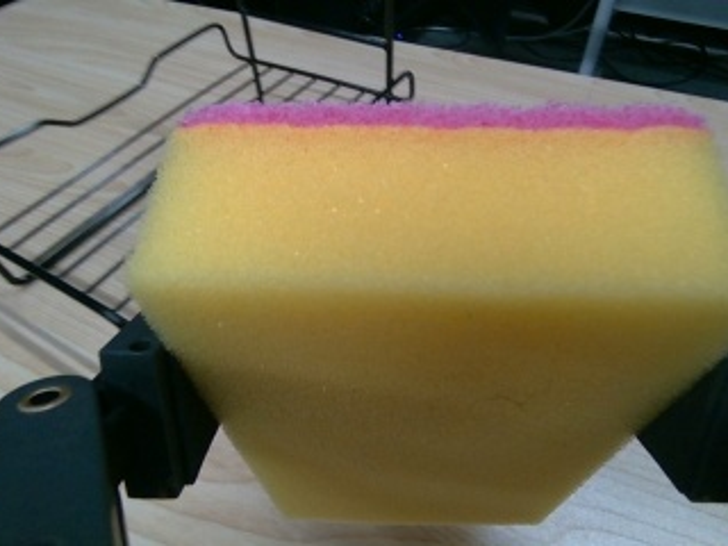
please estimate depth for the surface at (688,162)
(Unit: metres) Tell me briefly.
The depth of the surface at (688,162) is 0.047 metres.
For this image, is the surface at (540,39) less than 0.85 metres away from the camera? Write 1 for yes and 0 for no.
0
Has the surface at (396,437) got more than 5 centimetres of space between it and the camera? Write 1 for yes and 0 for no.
1
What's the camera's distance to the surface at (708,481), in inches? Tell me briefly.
The camera is separated from the surface at (708,481) by 2.7 inches.
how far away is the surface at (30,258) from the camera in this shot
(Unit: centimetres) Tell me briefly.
The estimated depth of the surface at (30,258) from the camera is 27.1 centimetres.
